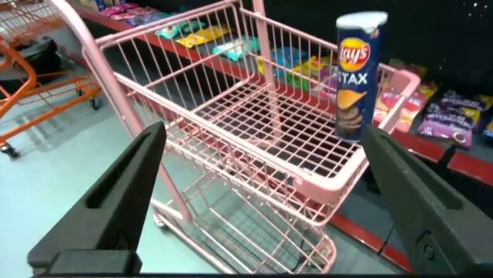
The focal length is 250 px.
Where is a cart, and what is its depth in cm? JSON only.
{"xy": [323, 181], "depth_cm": 24.5}
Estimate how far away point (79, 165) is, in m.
1.293
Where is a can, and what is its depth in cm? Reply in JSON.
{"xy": [360, 77], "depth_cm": 38.6}
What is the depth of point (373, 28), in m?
0.345
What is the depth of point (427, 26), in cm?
71.3
